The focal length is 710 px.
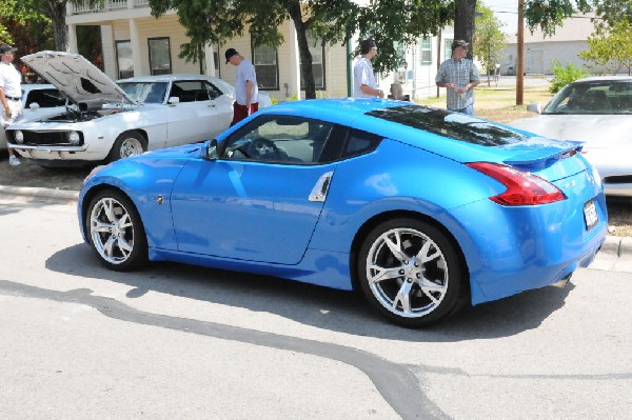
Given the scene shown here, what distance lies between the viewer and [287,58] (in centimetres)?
2280

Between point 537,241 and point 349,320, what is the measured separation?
1.35m

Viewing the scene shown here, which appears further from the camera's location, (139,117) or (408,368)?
(139,117)

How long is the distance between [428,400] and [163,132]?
857 centimetres

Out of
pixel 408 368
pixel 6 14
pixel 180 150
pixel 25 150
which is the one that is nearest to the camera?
pixel 408 368

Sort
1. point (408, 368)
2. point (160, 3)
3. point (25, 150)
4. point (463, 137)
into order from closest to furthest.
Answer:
1. point (408, 368)
2. point (463, 137)
3. point (25, 150)
4. point (160, 3)

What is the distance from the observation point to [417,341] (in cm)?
439

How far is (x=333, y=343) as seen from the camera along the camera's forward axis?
439 cm

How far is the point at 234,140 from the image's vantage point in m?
5.32

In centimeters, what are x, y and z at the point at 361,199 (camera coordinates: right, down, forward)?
(29, -7, 452)

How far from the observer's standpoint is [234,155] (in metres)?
5.29

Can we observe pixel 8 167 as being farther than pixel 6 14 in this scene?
No

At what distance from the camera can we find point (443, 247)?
429 cm

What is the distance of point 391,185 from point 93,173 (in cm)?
293

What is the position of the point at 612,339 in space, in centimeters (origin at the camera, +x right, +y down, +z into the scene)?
(181, 79, 435)

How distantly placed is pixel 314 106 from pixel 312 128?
22 centimetres

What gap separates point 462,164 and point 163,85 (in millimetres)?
8574

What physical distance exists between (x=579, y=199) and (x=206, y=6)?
350 inches

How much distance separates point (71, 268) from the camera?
618 centimetres

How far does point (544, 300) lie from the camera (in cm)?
505

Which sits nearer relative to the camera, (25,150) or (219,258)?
(219,258)

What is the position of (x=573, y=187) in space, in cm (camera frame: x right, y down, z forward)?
(163, -14, 451)

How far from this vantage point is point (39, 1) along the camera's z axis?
52.5ft
